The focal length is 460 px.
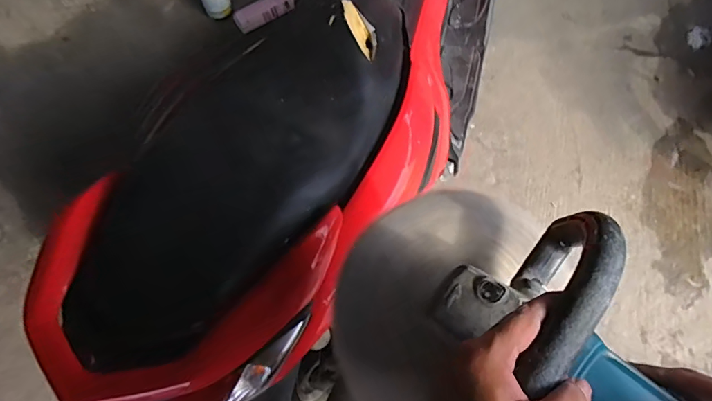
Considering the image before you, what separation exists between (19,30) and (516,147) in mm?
1817

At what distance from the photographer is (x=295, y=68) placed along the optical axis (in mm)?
796

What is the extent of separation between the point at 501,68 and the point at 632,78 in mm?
490

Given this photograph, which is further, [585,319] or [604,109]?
[604,109]

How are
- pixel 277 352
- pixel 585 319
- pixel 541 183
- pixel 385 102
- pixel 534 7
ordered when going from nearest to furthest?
pixel 585 319 → pixel 277 352 → pixel 385 102 → pixel 541 183 → pixel 534 7

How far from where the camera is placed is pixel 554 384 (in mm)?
284

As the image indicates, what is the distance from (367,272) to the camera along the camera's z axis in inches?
18.17

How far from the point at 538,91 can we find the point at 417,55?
2.658 feet

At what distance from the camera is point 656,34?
1686 millimetres

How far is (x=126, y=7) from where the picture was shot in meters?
1.766

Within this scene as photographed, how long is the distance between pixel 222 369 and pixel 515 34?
5.034 feet

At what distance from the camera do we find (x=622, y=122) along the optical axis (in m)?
1.538

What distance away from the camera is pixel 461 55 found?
1352 millimetres

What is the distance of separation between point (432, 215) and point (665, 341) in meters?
1.228

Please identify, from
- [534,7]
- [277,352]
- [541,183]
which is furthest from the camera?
[534,7]

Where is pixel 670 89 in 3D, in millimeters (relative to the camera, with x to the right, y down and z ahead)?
(1140, -401, 1586)

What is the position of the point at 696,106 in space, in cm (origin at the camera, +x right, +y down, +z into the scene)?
(121.2, -33.5, 155.1)

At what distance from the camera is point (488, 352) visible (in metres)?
0.281

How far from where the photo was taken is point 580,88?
1597mm

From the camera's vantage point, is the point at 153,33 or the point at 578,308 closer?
the point at 578,308

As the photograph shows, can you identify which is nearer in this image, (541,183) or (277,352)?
(277,352)

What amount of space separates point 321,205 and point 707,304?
4.380 ft

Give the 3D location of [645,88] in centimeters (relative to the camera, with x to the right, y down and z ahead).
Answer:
(104.8, -40.4, 159.3)
